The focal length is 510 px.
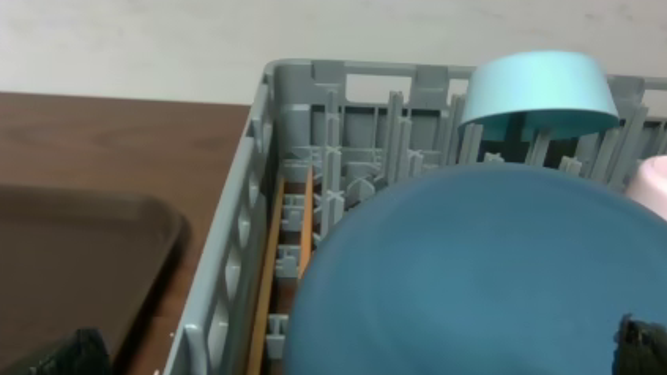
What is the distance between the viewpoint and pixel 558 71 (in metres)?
0.344

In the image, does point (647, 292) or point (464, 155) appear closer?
point (647, 292)

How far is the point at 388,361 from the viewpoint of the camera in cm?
17.6

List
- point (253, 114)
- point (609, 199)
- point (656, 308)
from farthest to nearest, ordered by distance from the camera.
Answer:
1. point (253, 114)
2. point (609, 199)
3. point (656, 308)

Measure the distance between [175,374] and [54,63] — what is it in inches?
21.64

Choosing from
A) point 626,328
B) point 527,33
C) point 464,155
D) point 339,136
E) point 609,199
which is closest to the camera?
point 626,328

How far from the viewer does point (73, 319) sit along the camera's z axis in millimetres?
320

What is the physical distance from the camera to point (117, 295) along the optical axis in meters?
0.339

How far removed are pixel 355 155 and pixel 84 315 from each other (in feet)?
0.882

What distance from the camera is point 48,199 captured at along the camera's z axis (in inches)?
16.61

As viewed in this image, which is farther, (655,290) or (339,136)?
(339,136)

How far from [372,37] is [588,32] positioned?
243 millimetres

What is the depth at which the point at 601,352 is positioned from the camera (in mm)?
171

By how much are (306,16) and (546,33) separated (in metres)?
0.269

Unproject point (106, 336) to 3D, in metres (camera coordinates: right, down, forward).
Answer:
(-0.135, 0.089, 0.310)

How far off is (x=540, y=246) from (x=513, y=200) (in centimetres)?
2.9

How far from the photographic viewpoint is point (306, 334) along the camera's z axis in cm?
20.2

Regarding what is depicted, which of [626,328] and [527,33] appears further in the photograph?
[527,33]

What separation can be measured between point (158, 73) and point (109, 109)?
69 mm

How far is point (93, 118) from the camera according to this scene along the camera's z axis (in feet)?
1.865

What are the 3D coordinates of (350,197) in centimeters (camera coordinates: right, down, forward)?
(1.5, 0.8, 43.5)

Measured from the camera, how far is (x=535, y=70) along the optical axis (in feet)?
1.137

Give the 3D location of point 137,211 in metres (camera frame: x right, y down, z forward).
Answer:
(-0.156, 0.019, 0.413)
